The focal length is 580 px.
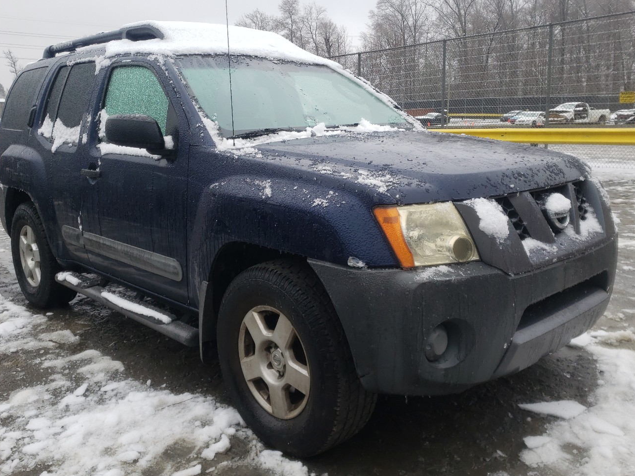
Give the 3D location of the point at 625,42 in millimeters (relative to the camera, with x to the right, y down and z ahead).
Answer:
(4765, -3034, 8983)

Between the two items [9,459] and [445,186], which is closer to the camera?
[445,186]

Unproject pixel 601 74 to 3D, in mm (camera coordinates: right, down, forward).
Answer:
(4540, -2620, 9281)

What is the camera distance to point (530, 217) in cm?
227

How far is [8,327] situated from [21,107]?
168 cm

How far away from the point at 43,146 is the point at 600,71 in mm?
8575

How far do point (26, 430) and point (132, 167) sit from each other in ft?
4.51

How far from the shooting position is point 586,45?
940 cm

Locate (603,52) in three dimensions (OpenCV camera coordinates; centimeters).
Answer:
(457, -297, 926)

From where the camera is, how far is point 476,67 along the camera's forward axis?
10.5m

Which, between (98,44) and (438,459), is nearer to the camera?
(438,459)

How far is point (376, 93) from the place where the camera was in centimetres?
392

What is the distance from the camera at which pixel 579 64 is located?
951 cm

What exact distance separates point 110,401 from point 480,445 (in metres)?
1.80

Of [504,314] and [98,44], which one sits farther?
[98,44]

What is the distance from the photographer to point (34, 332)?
397 cm

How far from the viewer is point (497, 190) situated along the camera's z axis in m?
2.21

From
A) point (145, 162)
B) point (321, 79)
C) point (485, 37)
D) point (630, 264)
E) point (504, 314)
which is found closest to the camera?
point (504, 314)

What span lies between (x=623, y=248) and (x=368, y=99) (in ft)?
10.6

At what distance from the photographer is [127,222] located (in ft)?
10.3

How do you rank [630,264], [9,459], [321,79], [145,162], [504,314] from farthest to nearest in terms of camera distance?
[630,264]
[321,79]
[145,162]
[9,459]
[504,314]

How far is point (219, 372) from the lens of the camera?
3.30 meters

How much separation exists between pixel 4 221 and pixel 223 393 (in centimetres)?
284
